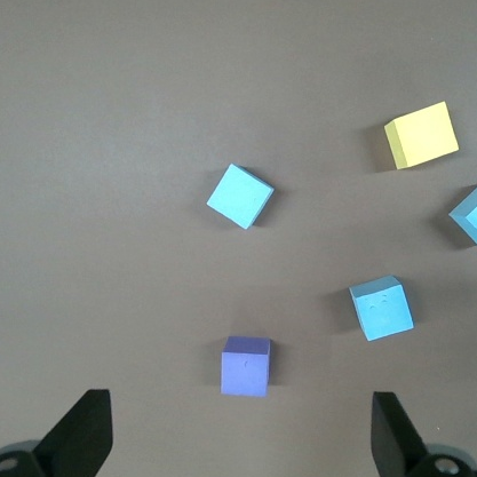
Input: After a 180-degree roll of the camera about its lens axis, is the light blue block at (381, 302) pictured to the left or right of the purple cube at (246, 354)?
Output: left
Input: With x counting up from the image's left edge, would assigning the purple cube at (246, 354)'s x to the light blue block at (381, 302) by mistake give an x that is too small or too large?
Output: too small
